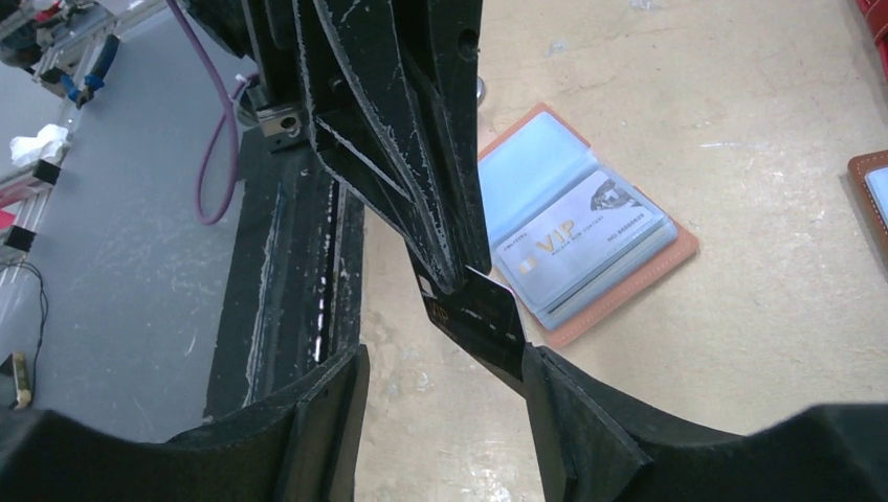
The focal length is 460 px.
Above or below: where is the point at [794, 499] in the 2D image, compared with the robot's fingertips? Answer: Below.
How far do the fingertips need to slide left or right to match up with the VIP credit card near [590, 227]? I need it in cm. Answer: 8.6cm to the right.
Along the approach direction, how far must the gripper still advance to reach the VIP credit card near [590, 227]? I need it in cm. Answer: About 12.1cm.
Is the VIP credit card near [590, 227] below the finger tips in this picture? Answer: No.
